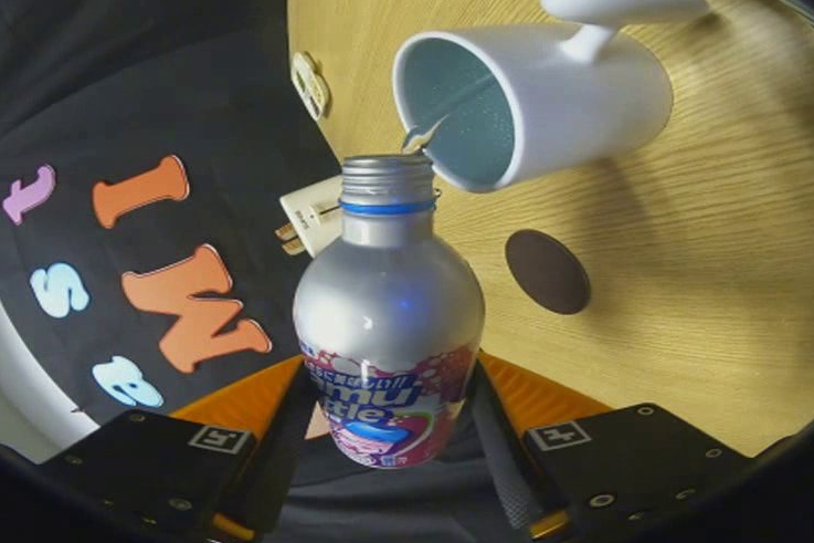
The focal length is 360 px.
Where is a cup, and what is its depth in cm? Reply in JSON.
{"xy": [553, 93], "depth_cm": 7.5}
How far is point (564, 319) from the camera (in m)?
0.224
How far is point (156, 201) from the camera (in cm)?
64.1
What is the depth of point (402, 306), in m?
0.096
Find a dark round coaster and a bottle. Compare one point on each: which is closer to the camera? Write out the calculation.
Dark round coaster: pixel (549, 272), depth ≈ 21.9 cm
Bottle: pixel (387, 305), depth ≈ 9.6 cm
Compare the depths: 9.6 < 21.9
Closer: bottle
